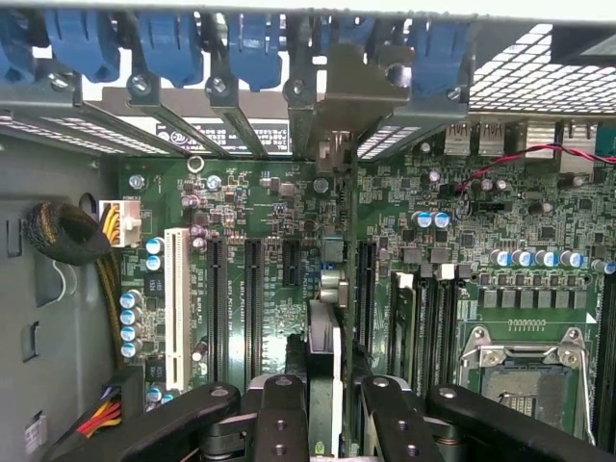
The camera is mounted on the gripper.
In camera coordinates, the square silver CPU socket at (524, 370) has a depth of 21.7 cm.
Seen from the camera, the white connector strip at (174, 304) lies at a depth of 19.9 cm.
As far as I can tell, the spot at pixel (137, 120) is 12.4 cm from the camera.
Measured from the camera, the spot at pixel (260, 315) is 21.2 cm away.
